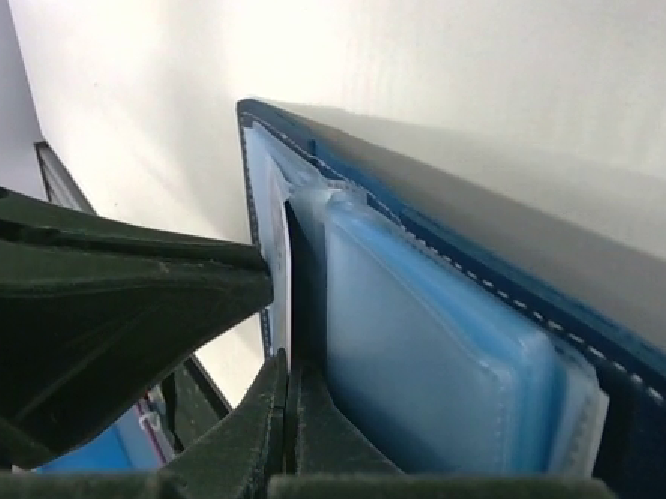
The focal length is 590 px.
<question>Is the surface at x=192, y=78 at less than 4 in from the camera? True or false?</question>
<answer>False.</answer>
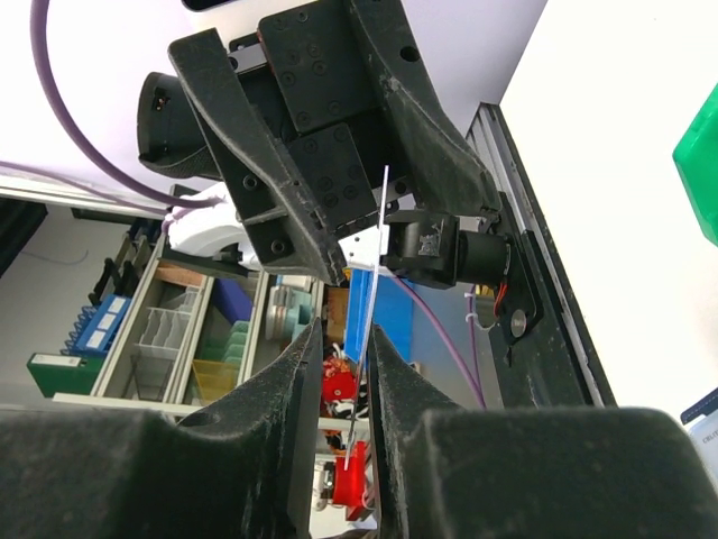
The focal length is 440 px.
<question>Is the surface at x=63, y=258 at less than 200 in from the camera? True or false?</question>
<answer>True.</answer>
